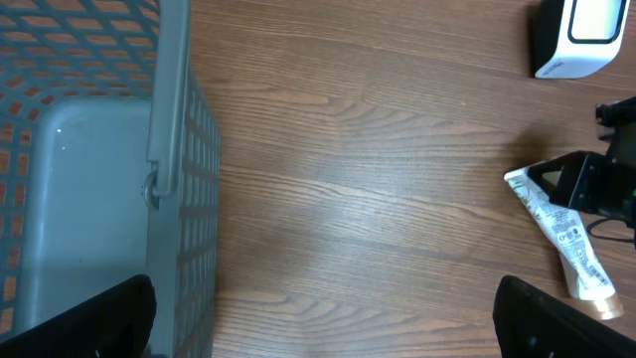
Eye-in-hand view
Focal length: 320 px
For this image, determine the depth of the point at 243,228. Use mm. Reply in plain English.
The range from the camera to the point at 243,228 is 447 mm.
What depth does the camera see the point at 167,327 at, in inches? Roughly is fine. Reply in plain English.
The point at 167,327 lies at roughly 7 in from the camera.
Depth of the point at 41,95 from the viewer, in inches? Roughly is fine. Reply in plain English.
The range from the camera to the point at 41,95 is 16 in.
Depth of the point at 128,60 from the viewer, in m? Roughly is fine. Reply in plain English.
From where the picture was taken, the point at 128,60 is about 0.34 m away.
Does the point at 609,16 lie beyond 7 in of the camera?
Yes.
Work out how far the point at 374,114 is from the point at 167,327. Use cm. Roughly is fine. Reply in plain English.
Measured point to point, the point at 374,114 and the point at 167,327 are 38 cm apart.
